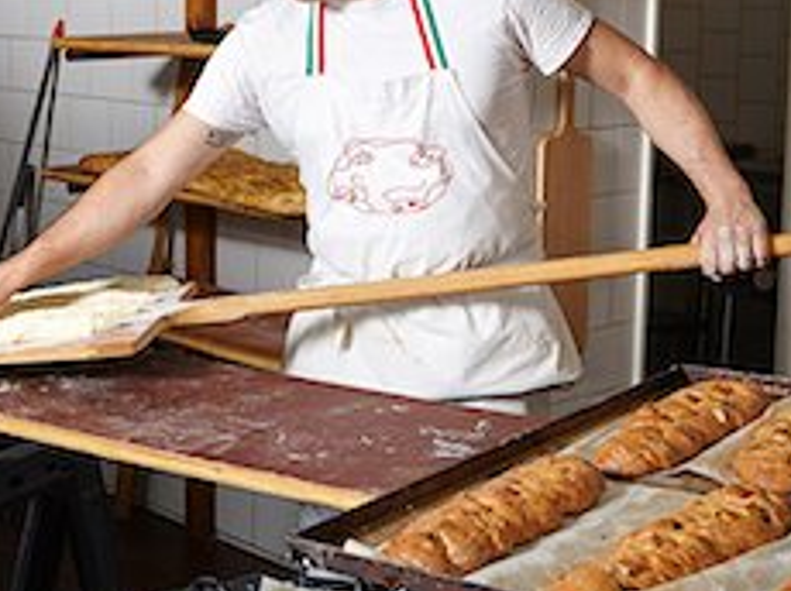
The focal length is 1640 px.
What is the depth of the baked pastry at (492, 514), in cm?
170.5
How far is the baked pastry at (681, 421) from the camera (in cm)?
202.9
